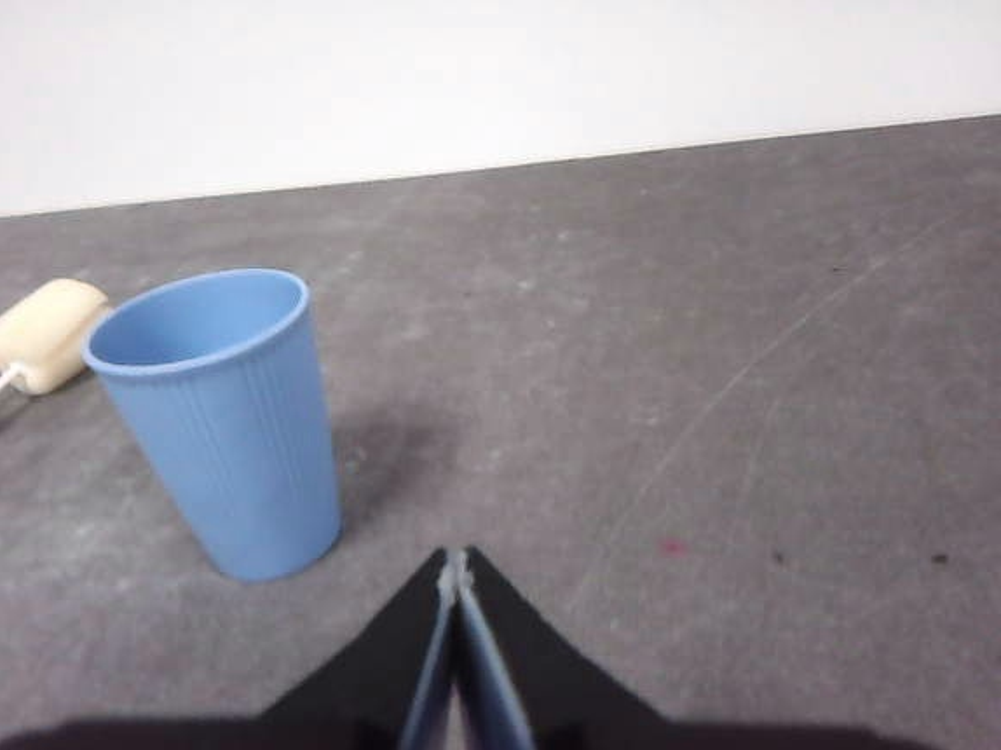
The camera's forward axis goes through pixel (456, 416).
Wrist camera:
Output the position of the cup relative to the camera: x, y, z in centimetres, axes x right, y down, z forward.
(-8.2, -1.8, 25.5)

